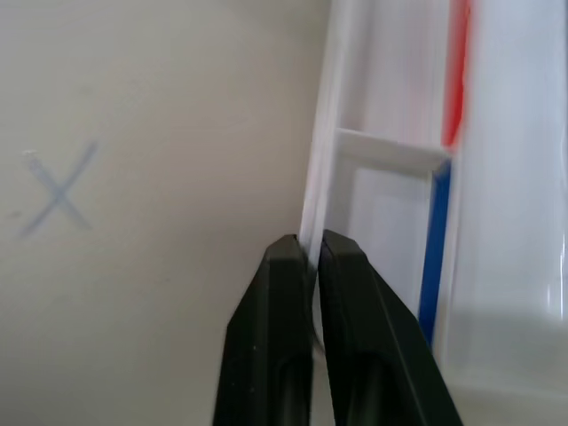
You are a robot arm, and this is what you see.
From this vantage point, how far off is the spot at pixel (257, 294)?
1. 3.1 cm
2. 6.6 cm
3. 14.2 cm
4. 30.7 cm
2
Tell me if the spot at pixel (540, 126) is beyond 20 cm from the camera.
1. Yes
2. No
2
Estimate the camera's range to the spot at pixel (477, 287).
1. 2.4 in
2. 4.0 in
2
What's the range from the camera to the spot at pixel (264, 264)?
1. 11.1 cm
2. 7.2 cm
2
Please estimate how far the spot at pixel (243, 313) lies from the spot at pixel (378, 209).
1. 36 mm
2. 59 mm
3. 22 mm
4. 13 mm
2
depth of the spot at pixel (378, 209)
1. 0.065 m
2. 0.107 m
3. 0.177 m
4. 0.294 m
2
